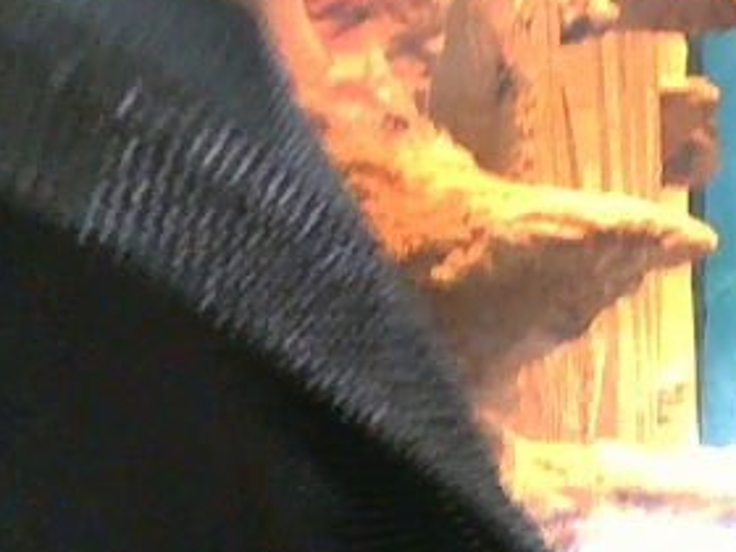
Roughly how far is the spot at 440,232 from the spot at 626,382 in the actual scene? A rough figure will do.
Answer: About 0.03 meters, straight-line.
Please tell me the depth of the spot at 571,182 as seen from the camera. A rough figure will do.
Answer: About 0.14 meters.
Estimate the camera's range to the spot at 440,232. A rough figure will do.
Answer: About 0.14 meters from the camera.
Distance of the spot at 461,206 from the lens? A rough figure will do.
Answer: That's 0.14 meters.
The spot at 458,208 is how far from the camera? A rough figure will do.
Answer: About 0.14 meters.
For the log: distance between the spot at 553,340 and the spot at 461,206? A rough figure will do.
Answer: Just about 0.02 meters.
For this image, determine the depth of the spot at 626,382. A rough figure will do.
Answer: Depth: 0.14 meters.
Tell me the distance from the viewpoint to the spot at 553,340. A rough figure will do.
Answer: Roughly 0.14 meters.
